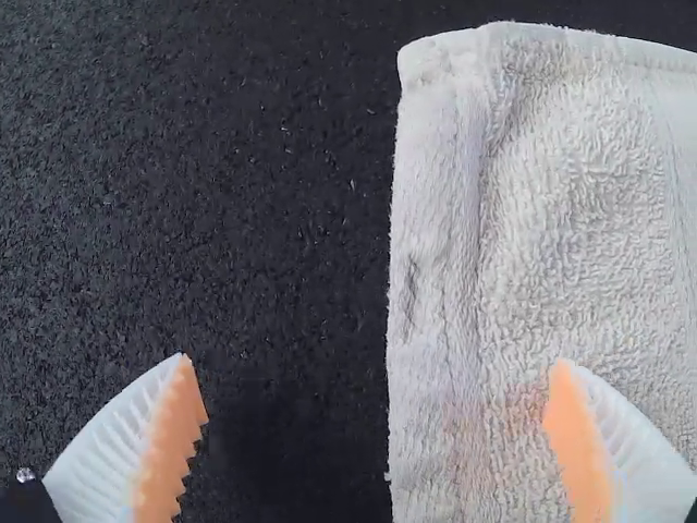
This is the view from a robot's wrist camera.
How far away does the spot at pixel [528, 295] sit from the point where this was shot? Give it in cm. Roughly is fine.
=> ~12 cm
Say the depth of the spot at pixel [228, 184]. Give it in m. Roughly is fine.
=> ~0.13 m
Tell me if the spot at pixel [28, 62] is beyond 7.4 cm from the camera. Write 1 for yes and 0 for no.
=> 1
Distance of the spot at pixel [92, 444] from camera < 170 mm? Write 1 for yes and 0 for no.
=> 1
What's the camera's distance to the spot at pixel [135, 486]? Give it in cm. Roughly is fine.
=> ~8 cm
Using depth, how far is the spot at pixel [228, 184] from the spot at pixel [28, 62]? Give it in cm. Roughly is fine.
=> ~9 cm
